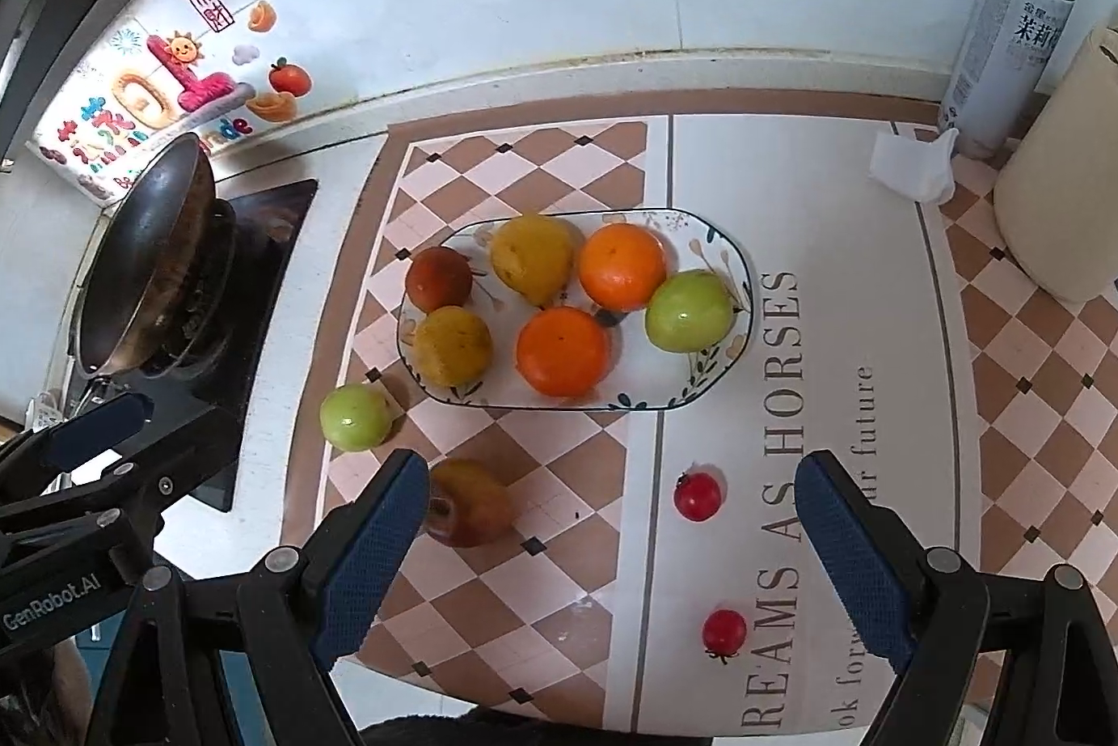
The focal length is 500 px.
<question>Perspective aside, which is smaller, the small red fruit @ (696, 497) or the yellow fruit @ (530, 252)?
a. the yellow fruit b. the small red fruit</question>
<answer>b. the small red fruit</answer>
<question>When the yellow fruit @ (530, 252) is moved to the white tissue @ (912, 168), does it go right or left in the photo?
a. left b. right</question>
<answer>b. right</answer>
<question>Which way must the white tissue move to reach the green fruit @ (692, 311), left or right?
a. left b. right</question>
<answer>a. left</answer>
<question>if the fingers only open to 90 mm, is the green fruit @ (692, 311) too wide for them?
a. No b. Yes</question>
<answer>a. No</answer>
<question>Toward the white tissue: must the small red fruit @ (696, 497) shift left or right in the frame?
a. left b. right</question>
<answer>b. right</answer>
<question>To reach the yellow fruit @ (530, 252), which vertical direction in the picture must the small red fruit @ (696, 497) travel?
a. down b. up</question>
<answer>b. up</answer>
